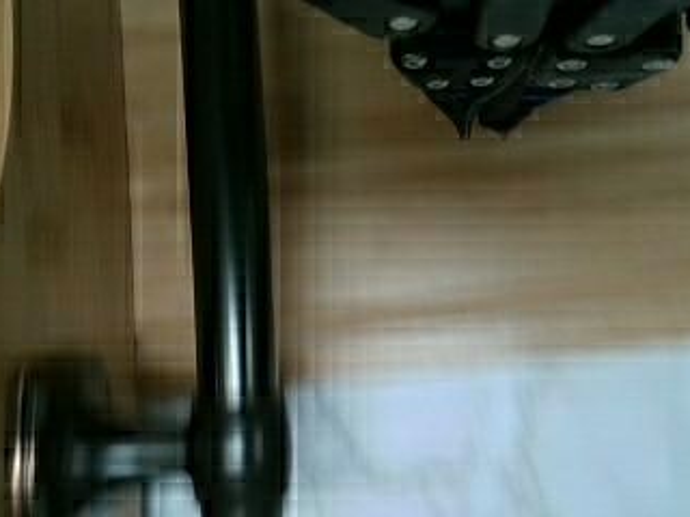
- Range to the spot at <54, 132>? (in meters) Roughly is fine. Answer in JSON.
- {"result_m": 0.20}
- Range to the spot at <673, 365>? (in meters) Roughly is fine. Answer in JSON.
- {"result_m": 0.24}
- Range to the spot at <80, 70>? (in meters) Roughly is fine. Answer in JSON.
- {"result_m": 0.21}
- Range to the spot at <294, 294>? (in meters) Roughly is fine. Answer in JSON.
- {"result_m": 0.24}
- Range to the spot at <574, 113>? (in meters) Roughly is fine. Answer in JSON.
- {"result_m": 0.24}
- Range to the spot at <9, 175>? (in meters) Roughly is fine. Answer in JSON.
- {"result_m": 0.17}
